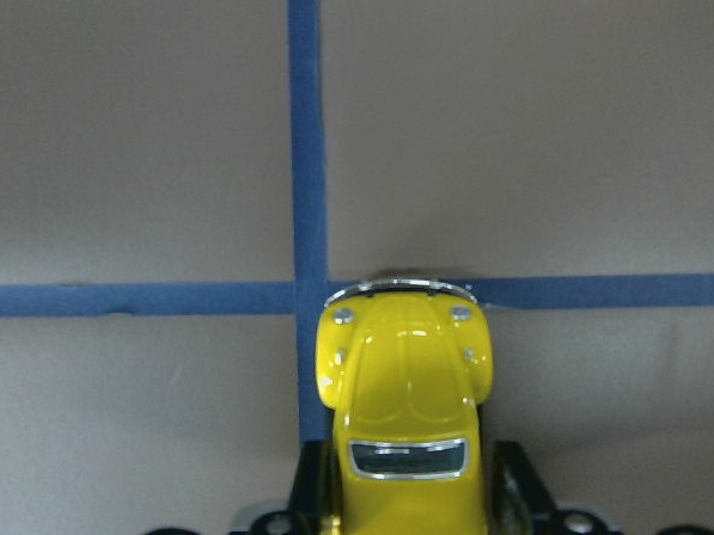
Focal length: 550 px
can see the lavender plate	False
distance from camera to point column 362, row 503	13.1 centimetres
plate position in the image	Not in view
